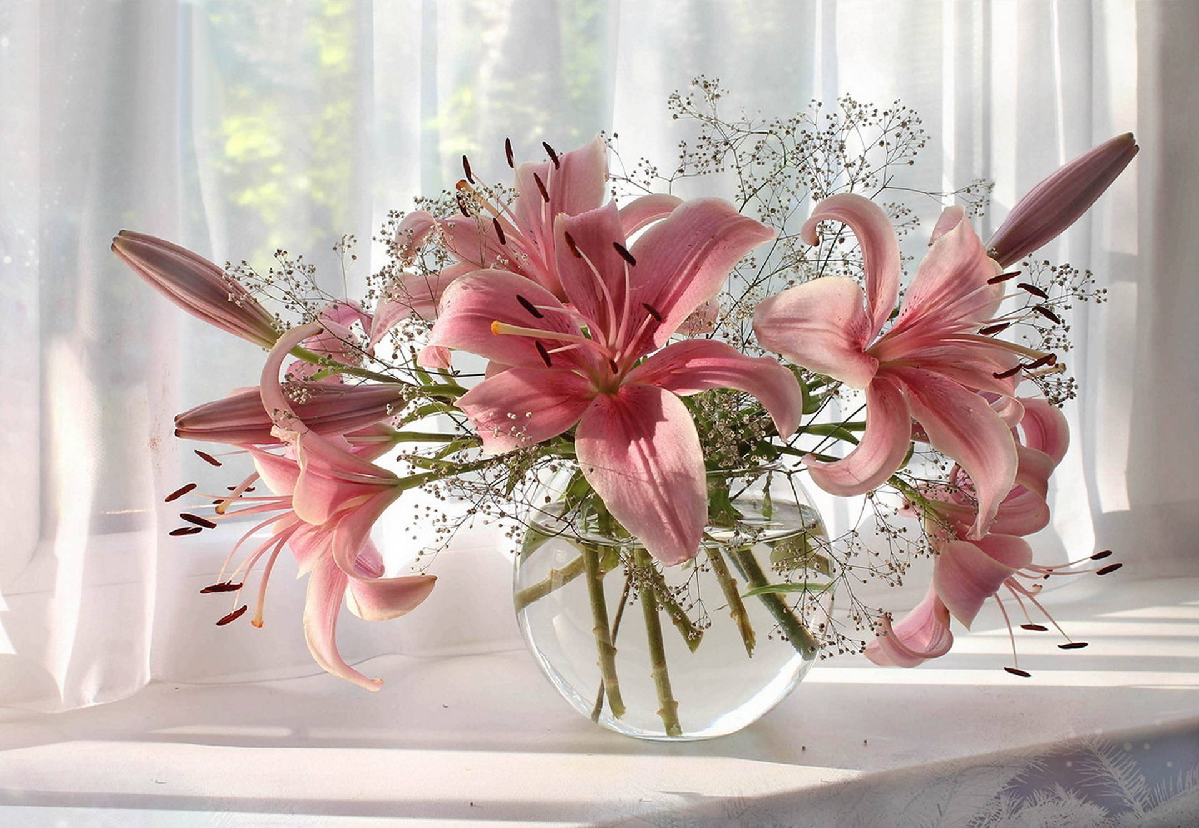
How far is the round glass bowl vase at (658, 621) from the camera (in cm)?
81.6
